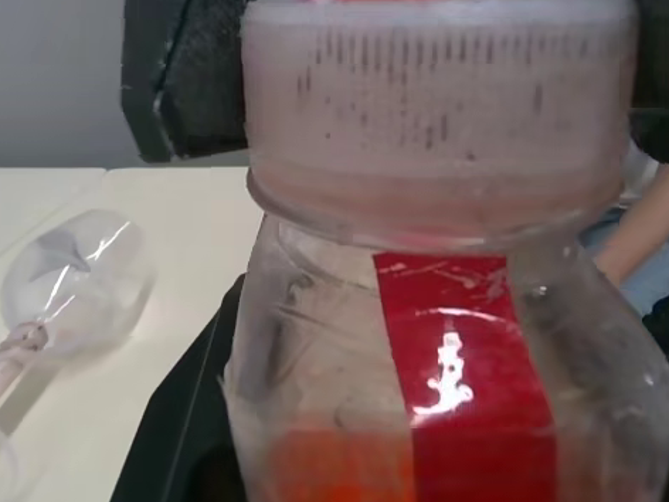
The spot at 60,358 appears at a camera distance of 30.7 centimeters.
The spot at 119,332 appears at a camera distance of 32.3 centimeters.
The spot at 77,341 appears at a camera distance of 31.0 centimeters.
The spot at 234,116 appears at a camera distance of 6.3 centimeters.
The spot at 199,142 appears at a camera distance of 6.0 centimeters.
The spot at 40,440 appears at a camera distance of 25.8 centimeters.
